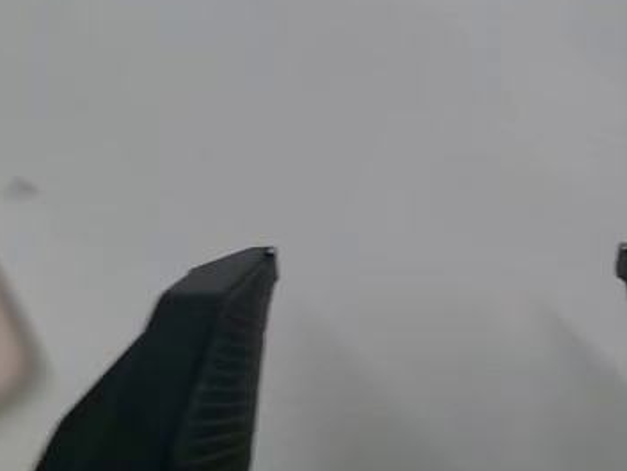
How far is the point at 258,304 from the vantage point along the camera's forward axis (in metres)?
0.09

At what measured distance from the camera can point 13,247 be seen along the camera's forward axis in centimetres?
16.9

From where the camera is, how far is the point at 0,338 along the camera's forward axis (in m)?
0.16

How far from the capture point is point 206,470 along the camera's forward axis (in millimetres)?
70

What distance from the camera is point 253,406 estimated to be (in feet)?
0.28

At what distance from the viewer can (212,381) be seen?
71 millimetres

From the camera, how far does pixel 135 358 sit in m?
0.07

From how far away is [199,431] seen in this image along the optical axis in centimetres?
6.7

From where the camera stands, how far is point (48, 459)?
0.07 m
